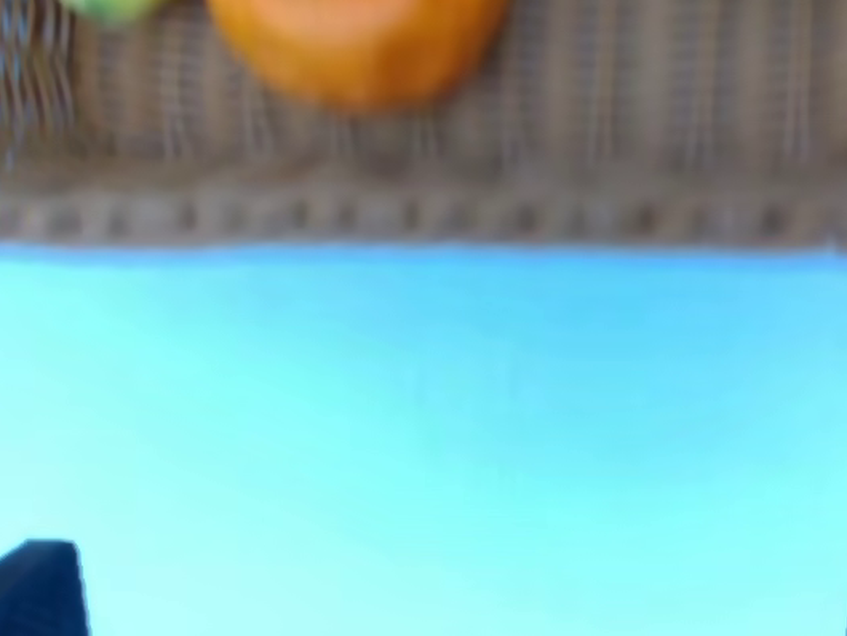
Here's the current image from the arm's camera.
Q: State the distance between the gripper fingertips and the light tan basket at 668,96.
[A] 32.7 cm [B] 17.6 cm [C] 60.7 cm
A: B
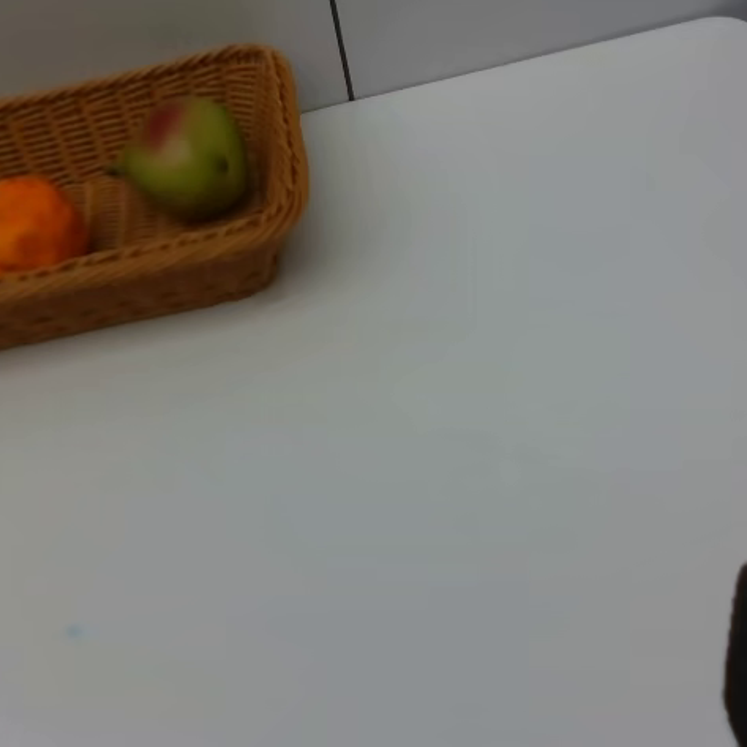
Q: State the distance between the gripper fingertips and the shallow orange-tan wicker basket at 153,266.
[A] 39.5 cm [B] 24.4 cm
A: A
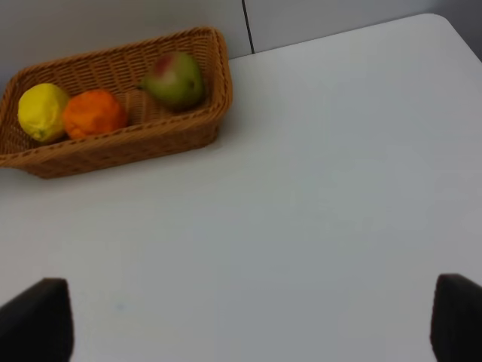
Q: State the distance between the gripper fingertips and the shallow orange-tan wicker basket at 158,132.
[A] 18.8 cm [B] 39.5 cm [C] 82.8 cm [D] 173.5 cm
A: B
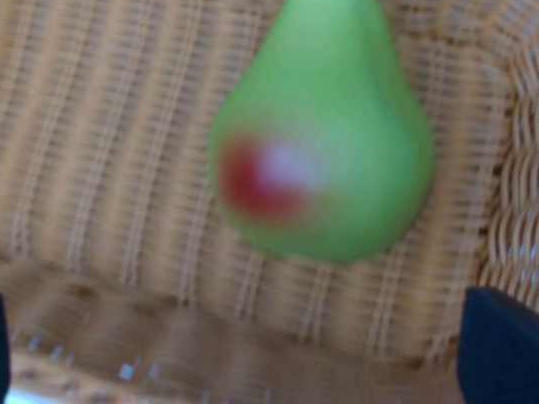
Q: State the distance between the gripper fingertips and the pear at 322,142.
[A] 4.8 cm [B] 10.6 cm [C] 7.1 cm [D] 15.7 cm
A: C
